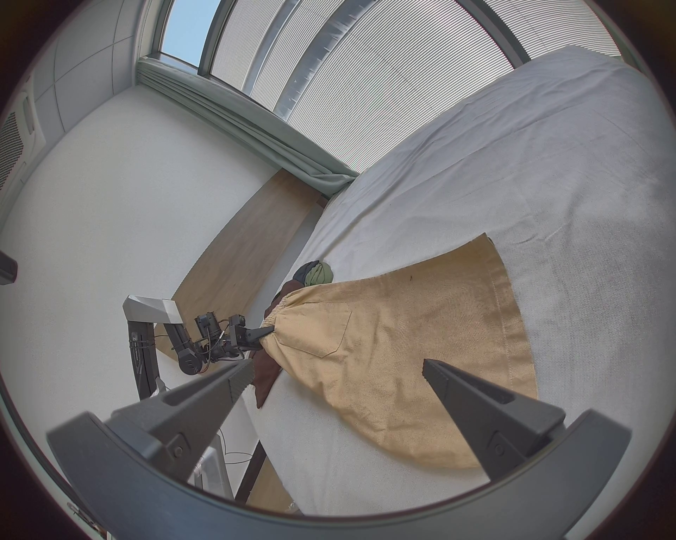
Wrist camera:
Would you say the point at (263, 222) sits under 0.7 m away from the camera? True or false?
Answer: false
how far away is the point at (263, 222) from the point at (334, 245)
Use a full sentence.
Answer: The vector from the point at (334, 245) to the point at (263, 222) has a length of 0.673 m.
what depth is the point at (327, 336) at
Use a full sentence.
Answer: The camera sees the point at (327, 336) at a depth of 0.316 m.
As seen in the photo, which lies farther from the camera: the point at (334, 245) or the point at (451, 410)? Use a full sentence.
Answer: As for the point at (334, 245) and the point at (451, 410), the farther away is the point at (334, 245).
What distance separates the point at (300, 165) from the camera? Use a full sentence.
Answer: The distance between the lens and the point at (300, 165) is 1.187 m.
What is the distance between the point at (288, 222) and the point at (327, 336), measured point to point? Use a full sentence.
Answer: As the crow flies, the point at (288, 222) to the point at (327, 336) is 1.061 m.
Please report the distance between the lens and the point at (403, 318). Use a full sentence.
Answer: In camera coordinates, the point at (403, 318) has a depth of 0.257 m.
